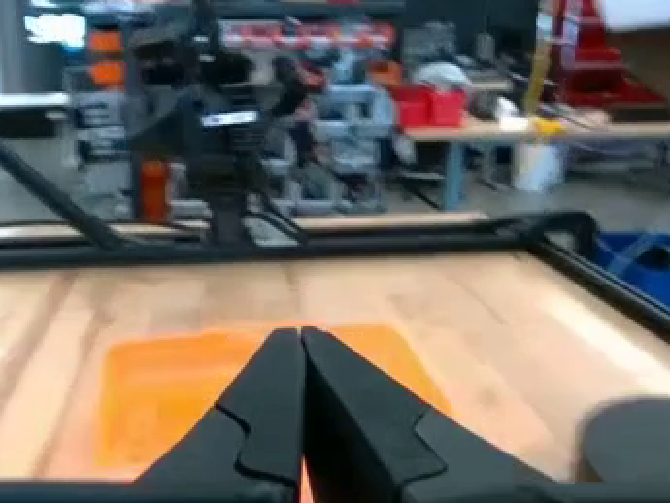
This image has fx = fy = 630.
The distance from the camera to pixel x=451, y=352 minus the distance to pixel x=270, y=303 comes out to -8 cm.
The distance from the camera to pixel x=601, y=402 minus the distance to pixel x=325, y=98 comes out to -179 cm.
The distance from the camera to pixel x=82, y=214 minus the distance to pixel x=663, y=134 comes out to -187 cm.
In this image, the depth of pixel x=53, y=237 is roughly 73 cm.
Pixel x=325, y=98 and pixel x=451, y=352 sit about 184 cm from each other.
